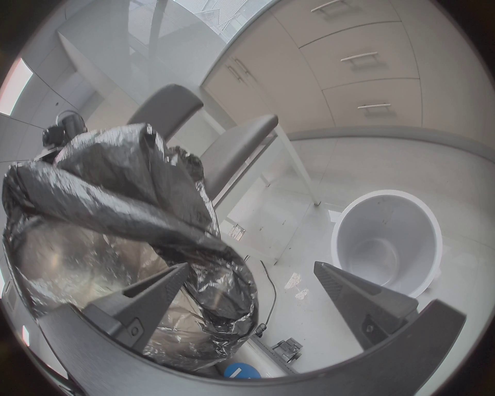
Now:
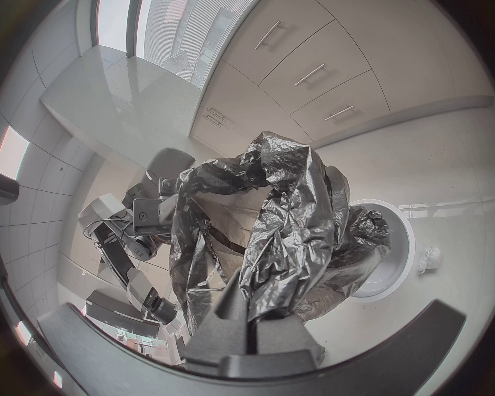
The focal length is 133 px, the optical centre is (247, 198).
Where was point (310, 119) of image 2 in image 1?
[341, 101]
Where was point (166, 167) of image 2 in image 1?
[167, 105]
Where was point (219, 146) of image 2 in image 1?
[231, 105]
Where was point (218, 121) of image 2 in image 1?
[239, 75]
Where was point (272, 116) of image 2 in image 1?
[301, 86]
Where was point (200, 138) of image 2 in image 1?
[212, 91]
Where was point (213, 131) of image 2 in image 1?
[229, 87]
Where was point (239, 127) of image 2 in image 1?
[261, 88]
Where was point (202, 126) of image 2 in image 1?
[219, 78]
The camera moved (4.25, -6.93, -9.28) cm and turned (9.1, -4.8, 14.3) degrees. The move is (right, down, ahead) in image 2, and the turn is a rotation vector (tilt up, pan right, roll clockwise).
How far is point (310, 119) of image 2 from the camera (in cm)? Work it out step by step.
In image 1: (341, 101)
Lens distortion: too large to triangulate
Estimated depth ≈ 60.1 cm
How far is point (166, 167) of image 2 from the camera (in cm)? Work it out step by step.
In image 1: (167, 105)
Lens distortion: too large to triangulate
Estimated depth ≈ 61.8 cm
